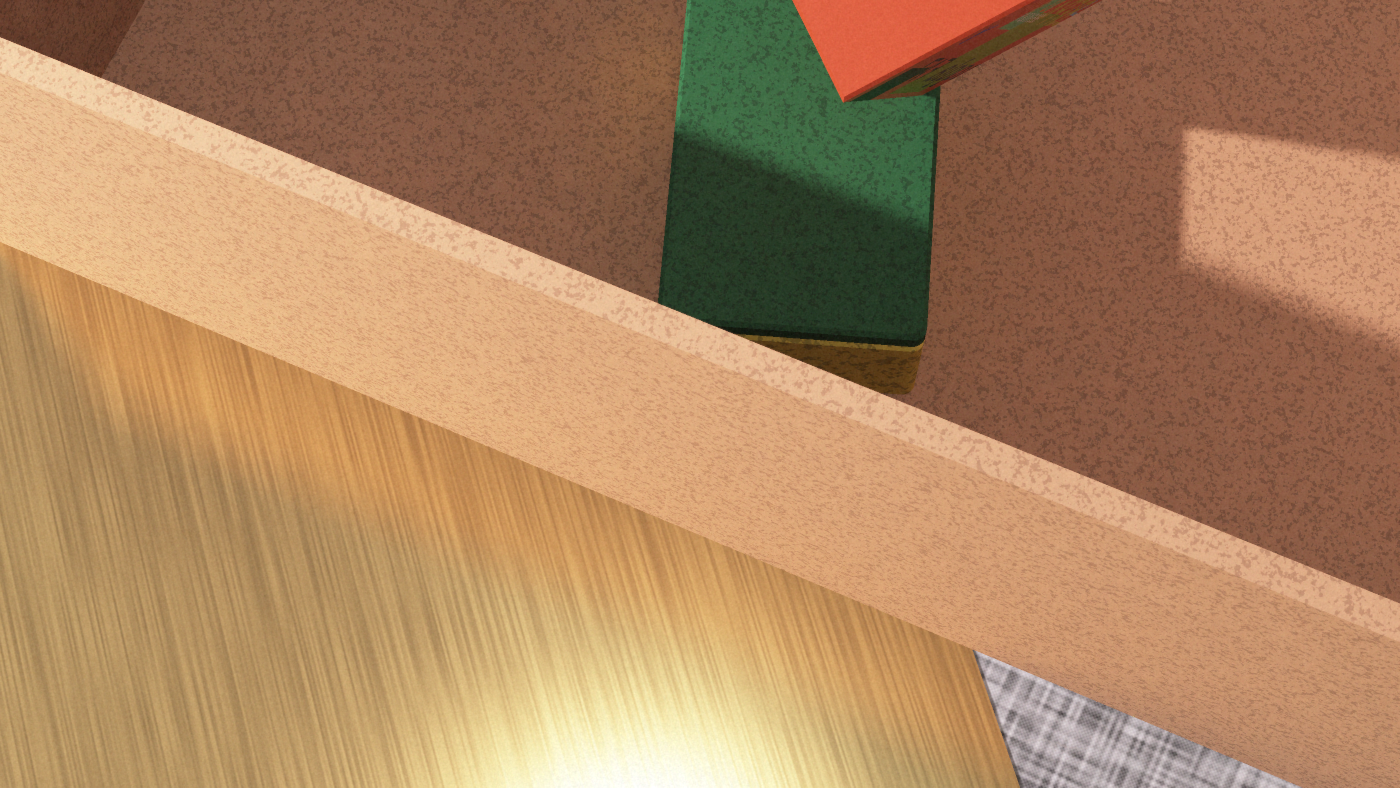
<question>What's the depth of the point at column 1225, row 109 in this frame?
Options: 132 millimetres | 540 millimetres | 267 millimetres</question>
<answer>540 millimetres</answer>
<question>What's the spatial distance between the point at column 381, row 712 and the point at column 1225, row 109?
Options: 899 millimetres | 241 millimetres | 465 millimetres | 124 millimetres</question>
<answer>241 millimetres</answer>
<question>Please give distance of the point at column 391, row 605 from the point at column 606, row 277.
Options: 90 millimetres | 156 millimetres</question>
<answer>90 millimetres</answer>
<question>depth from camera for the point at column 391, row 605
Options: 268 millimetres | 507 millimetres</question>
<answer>507 millimetres</answer>
